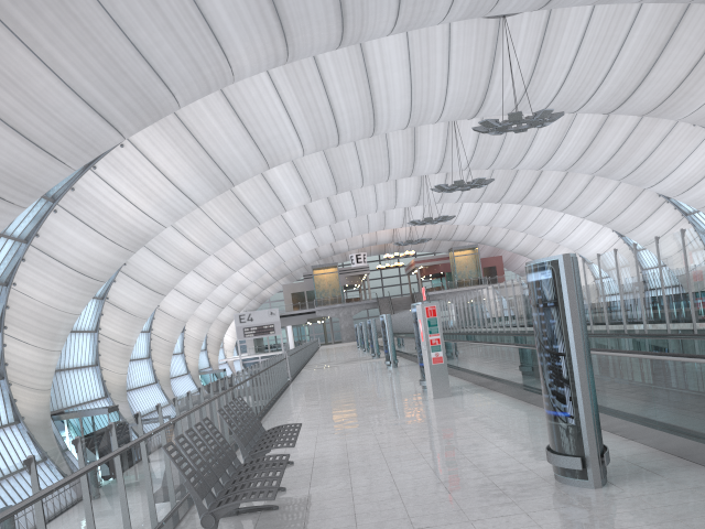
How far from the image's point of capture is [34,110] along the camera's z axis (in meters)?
28.7

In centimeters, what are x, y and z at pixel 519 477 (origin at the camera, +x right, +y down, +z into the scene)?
(149, 190, 858)

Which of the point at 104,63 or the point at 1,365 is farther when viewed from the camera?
the point at 1,365

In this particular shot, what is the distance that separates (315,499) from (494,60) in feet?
129

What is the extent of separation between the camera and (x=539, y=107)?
51795 mm

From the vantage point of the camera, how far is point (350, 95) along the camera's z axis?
152ft

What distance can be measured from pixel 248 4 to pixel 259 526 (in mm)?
23302

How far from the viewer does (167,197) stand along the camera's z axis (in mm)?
47886

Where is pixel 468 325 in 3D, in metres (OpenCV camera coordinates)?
(3.87, 2.04, 32.30)

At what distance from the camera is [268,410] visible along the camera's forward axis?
833 inches

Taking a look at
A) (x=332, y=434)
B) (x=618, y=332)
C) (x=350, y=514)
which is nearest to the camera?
(x=350, y=514)

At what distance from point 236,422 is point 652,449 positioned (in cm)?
419

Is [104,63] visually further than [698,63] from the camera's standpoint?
No

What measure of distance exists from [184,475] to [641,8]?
41647 millimetres

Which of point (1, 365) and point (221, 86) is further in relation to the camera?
point (1, 365)

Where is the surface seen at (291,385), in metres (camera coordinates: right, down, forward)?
(-1.97, 3.90, 31.46)

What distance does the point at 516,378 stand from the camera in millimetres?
16511

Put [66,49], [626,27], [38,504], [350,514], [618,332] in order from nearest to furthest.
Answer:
1. [38,504]
2. [350,514]
3. [618,332]
4. [66,49]
5. [626,27]

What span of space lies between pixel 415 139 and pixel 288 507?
5658 centimetres

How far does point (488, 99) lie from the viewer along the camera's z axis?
49532mm

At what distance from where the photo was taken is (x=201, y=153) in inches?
1823

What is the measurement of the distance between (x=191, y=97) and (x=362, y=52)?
1242 cm

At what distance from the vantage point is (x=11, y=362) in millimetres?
47147
